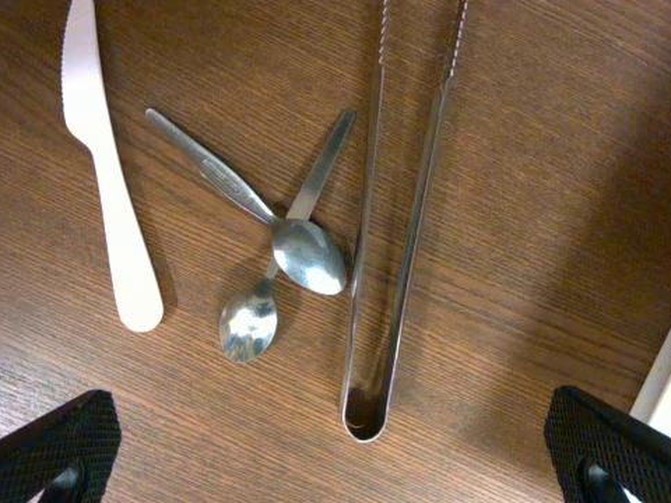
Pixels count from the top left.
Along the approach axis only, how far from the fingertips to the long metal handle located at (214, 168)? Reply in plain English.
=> About 6.0 in, forward only.
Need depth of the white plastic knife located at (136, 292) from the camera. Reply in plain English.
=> About 8.8 in.
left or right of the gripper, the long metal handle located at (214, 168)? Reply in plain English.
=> Left!
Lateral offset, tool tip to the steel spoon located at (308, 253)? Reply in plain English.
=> Just about 0.5 in to the left.
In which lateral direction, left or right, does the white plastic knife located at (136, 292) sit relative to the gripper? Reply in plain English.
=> I'm going with left.
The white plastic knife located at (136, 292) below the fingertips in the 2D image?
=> No.
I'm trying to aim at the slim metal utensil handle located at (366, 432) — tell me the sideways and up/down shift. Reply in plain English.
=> Needs 0.7 in to the right and 4.3 in down to point at the slim metal utensil handle located at (366, 432).
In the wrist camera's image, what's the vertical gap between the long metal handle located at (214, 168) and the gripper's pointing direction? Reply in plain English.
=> Nudge it 0.4 in up.
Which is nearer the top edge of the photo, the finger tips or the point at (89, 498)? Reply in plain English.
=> The finger tips are nearer the top of the photo than the point at (89, 498).
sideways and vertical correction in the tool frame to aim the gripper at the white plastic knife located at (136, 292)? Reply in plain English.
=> The sideways and vertical offset from the gripper's axis to the white plastic knife located at (136, 292) is 3.8 in to the left and 1.7 in down.
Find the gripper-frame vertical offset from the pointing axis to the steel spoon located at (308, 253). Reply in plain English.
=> The up/down move of the end effector in its own frame that lines it up with the steel spoon located at (308, 253) is 1.0 in down.
